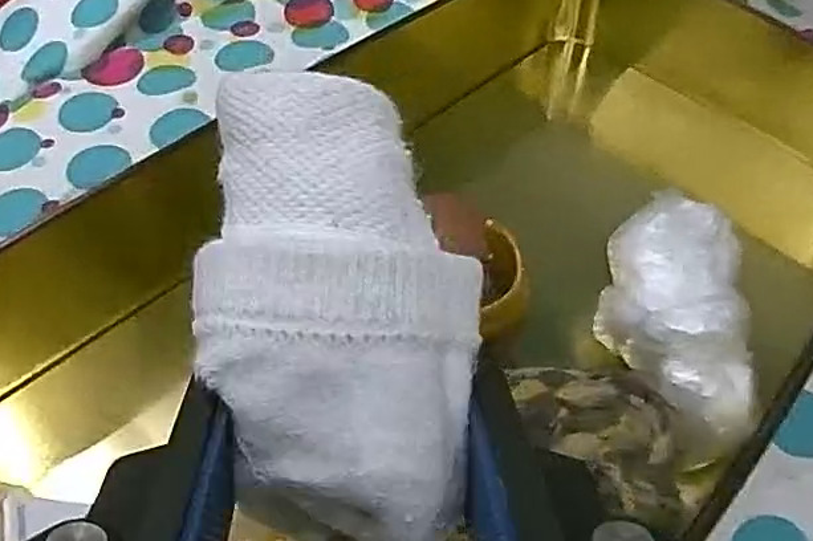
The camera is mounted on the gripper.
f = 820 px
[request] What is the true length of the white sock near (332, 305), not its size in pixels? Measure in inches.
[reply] The physical length of the white sock near (332, 305) comes to roughly 2.6 inches.
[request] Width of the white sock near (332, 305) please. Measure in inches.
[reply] The width across the white sock near (332, 305) works out to 1.6 inches.
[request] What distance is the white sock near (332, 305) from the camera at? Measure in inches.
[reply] The white sock near (332, 305) sits 4.2 inches from the camera.
